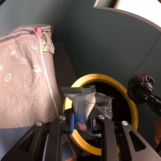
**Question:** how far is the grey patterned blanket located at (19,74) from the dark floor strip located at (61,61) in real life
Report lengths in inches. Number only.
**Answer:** 36.3

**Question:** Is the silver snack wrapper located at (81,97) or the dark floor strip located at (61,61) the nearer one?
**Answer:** silver snack wrapper

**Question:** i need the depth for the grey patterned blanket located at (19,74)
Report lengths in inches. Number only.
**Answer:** 9.9

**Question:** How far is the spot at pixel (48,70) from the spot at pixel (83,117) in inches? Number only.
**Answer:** 12.1

